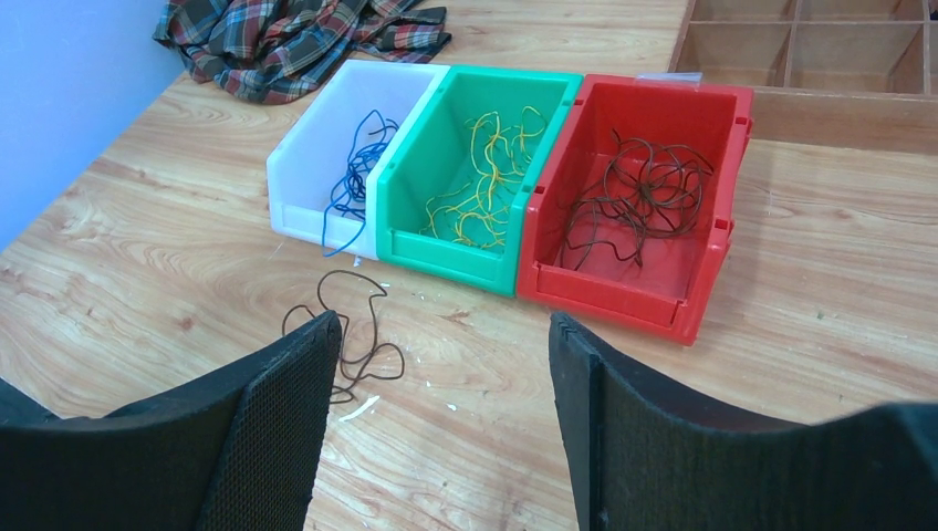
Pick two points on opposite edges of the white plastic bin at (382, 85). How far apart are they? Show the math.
True span ≈ 18.6 cm
Edge pixels: (310, 241), (378, 61)
Span in pixels = √((378 − 310)² + (241 − 61)²) = 192 px
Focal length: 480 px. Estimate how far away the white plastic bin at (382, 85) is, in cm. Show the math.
Depth = focal length × true span / span in pixels = 480 × 18.6 / 192 = 46.5 cm
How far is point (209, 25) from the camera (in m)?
0.661
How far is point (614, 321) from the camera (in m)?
0.312
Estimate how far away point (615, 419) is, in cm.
8.5
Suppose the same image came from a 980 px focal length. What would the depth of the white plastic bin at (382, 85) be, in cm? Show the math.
Depth = focal length × true span / span in pixels = 980 × 18.6 / 192 = 94.9 cm
